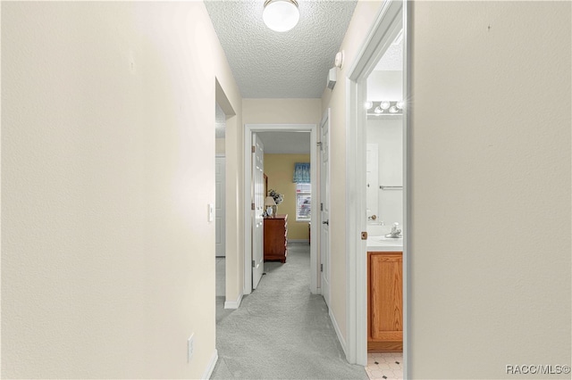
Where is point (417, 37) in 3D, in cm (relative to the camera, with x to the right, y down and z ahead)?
(47, -54, 108)

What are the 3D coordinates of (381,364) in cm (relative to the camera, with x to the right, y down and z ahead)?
(68, 125, 218)

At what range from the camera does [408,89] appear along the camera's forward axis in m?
1.14

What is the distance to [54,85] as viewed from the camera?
67 centimetres

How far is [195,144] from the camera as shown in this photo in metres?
1.73

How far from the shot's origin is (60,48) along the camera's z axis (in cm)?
69

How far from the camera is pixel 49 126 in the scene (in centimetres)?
66

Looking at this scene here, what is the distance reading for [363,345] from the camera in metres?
2.13

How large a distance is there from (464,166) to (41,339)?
107 centimetres

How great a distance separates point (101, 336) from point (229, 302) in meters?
2.50

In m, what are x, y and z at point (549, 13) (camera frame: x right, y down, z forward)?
(0.48, -0.32, 0.56)

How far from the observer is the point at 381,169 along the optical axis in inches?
113

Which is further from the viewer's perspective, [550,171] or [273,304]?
[273,304]

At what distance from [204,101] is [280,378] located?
187 cm

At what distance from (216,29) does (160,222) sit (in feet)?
5.25

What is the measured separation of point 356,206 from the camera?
2.13 metres

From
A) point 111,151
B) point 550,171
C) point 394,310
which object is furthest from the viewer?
point 394,310

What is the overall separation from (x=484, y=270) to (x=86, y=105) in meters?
1.07

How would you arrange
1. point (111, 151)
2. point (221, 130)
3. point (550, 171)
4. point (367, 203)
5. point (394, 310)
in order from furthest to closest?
point (221, 130) > point (367, 203) > point (394, 310) > point (111, 151) > point (550, 171)

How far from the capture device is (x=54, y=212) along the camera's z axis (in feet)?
2.19

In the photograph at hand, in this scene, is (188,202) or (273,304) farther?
(273,304)

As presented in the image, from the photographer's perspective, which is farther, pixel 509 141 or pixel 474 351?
pixel 474 351

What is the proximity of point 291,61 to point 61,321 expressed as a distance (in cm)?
253
